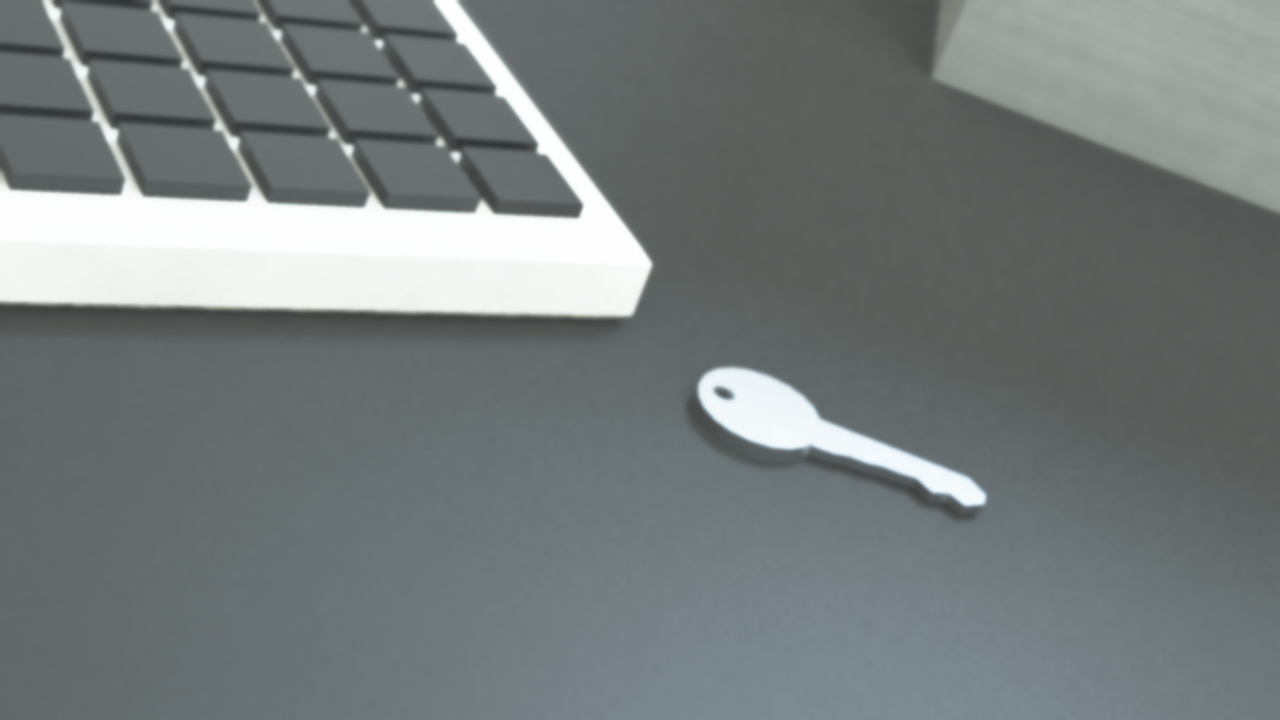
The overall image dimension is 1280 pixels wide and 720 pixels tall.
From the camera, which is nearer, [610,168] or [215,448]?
[215,448]

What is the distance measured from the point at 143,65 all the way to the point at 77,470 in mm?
85

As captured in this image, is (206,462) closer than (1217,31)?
Yes

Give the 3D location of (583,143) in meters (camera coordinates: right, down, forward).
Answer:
(-0.011, -0.041, 0.391)

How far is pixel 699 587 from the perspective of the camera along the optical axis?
11.28 inches

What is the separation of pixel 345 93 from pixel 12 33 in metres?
0.053

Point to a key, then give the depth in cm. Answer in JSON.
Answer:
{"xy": [799, 433], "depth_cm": 32.3}

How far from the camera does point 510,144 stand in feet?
1.127

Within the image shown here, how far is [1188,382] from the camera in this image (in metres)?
0.392

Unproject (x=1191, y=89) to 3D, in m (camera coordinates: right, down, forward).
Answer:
(0.127, -0.062, 0.472)

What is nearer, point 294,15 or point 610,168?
point 294,15

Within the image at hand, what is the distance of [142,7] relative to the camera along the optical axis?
34.2cm

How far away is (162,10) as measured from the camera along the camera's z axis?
347 millimetres

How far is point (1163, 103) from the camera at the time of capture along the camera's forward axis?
475mm

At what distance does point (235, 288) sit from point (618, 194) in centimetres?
9.7

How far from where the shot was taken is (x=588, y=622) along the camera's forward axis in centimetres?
27.2

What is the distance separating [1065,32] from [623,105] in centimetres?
11.9

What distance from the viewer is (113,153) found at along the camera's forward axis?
0.977 feet
